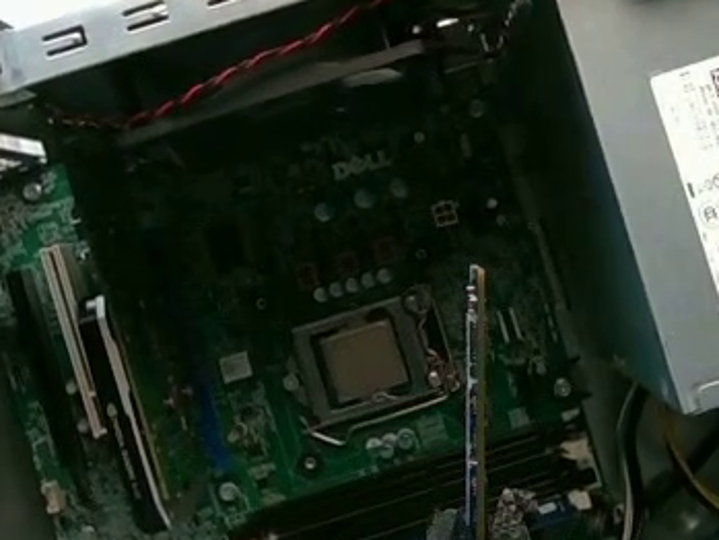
the point at x=186, y=454/the point at x=326, y=60 closer to camera = the point at x=326, y=60
distance camera to the point at x=227, y=11 = 8.4 in
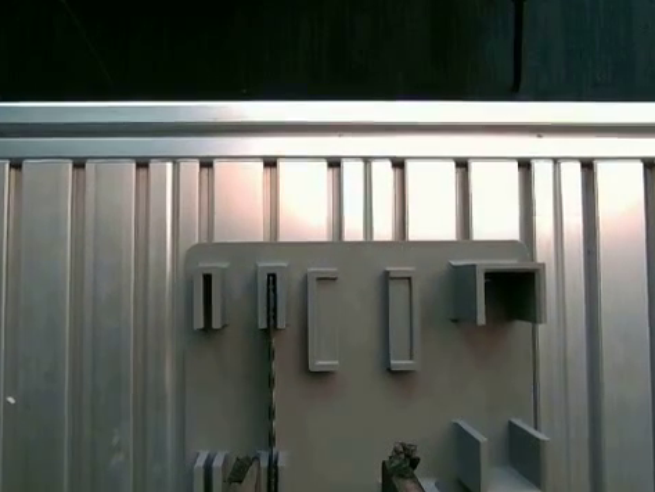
distance camera to the point at x=105, y=481 = 12.6 in
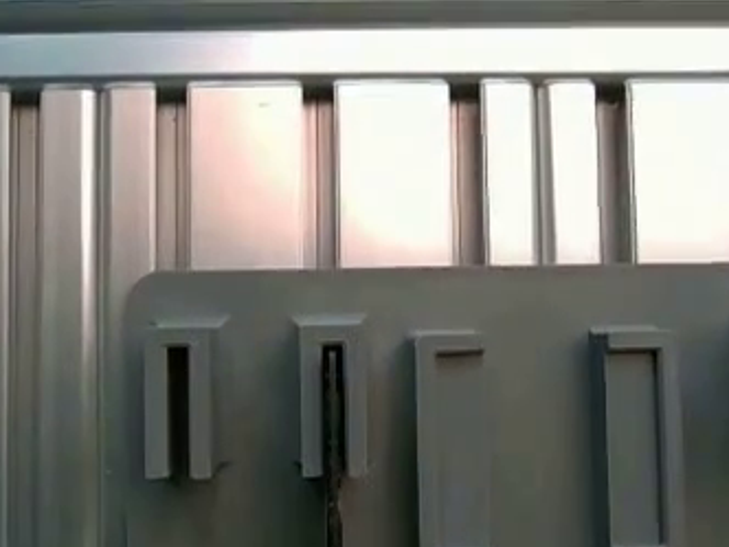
distance camera to the point at x=264, y=174 = 9.2 in
